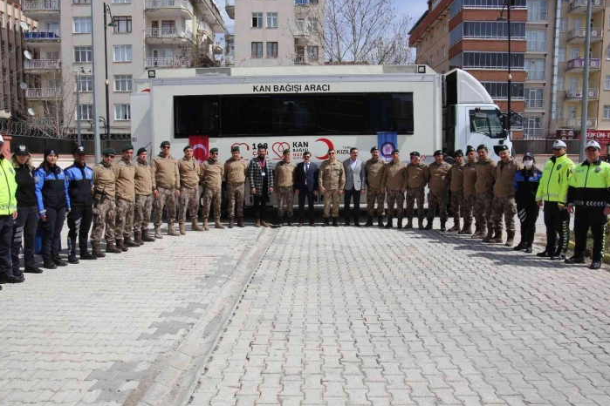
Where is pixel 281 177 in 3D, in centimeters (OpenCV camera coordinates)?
(-60, -66, 1450)

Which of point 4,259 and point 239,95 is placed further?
point 239,95

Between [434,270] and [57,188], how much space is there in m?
6.24

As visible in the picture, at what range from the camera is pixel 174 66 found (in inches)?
1668

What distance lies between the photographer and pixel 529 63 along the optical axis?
5886 cm

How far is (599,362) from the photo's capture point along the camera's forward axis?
504 centimetres

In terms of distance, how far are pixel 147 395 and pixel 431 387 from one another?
86.4 inches

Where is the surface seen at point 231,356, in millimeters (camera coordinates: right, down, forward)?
(-672, 1411, 5214)

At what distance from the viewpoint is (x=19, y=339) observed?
18.2 ft

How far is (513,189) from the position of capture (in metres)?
11.4

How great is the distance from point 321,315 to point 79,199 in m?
5.27

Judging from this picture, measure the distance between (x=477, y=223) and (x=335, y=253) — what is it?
12.3 ft

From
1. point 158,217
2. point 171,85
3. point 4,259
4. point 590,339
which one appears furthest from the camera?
point 171,85

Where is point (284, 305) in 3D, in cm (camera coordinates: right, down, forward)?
(-26, 128, 711)

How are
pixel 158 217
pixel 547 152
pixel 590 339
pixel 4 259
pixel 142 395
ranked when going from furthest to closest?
pixel 547 152 > pixel 158 217 > pixel 4 259 > pixel 590 339 > pixel 142 395

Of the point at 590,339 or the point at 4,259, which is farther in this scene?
the point at 4,259

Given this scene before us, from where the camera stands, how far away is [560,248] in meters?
10.3

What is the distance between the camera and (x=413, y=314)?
6615 millimetres

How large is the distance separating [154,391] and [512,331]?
366 cm

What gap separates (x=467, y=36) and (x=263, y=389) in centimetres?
5551

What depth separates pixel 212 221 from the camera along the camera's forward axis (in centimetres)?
1608

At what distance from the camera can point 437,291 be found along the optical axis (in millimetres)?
7771
